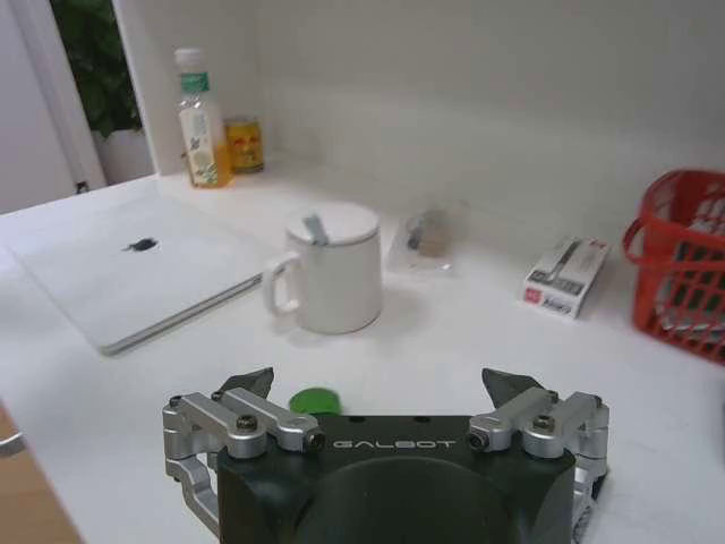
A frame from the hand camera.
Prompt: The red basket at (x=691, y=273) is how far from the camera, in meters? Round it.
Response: 0.36 m

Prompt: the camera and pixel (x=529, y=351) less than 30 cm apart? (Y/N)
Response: N

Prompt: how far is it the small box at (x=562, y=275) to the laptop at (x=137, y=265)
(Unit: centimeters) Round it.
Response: 47 cm

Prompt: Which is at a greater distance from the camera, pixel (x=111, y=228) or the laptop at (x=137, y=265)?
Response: pixel (x=111, y=228)

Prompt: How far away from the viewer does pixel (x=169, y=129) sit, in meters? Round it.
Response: 0.77 m

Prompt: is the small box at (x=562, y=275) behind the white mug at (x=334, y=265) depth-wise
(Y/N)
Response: Y

